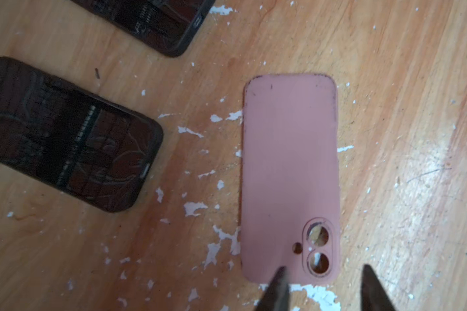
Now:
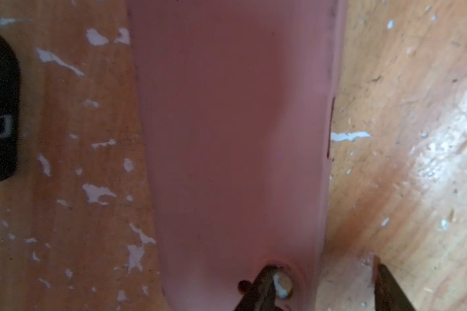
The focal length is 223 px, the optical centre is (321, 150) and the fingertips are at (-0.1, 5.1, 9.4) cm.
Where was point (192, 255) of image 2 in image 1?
[261, 232]
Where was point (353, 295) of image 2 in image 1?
[360, 243]
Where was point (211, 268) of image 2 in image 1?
[274, 238]
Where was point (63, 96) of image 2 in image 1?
[187, 149]
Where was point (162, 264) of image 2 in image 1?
[242, 243]
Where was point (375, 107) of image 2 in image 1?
[353, 134]
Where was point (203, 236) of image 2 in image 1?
[270, 215]
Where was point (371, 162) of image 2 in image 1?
[356, 159]
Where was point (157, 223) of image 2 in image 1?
[240, 215]
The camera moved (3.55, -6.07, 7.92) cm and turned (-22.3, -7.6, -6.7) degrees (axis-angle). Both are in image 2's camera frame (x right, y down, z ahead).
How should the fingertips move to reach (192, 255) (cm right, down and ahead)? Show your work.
Same point in image 1: (261, 232)
Lens distortion: small
With the camera's turn undone = (261, 232) rotated by (22.3, 7.6, 6.7) degrees = (291, 136)
Parallax in y = 136 - 255 = -119 px
Pixels from centre = 136 - 150 = -14 px
Depth = (focal length × move down - pixels from centre × move ahead) / parallax = (223 × (-6.07) - (-14) × 7.92) / (-119) = (-1353.61 - (-110.88)) / (-119) = -1242.73 / (-119) = 10.4 cm
Right of the camera ≈ -6.0 cm
Down from the camera ≈ 4.6 cm
Offset = (right, down, depth) - fingertips = (-6.0, 4.6, 10.4) - (-0.1, 5.1, 9.4) = (-5.9, -0.5, 1.0) cm
Between the fingers? no
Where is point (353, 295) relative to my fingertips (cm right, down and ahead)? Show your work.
Same point in image 1: (360, 243)
Lens distortion: small
With the camera's turn undone = (360, 243) rotated by (22.3, 7.6, 6.7) degrees = (381, 158)
Parallax in y = 158 - 295 = -137 px
Pixels from centre = 158 - 150 = 8 px
Depth = (focal length × move down - pixels from centre × move ahead) / parallax = (223 × (-6.07) - 8 × 7.92) / (-137) = (-1353.61 - 63.36) / (-137) = -1416.97 / (-137) = 10.3 cm
Right of the camera ≈ 1.5 cm
Down from the camera ≈ 6.3 cm
Offset = (right, down, depth) - fingertips = (1.5, 6.3, 10.3) - (-0.1, 5.1, 9.4) = (1.6, 1.2, 0.9) cm
Between the fingers? maybe
